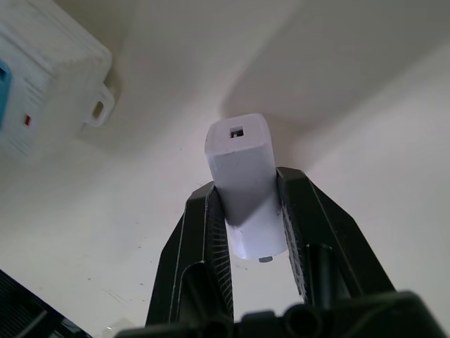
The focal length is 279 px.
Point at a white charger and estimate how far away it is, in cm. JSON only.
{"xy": [240, 170], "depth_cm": 8.6}
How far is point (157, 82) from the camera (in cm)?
11.1
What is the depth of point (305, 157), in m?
0.113
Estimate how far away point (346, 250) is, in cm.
6.2
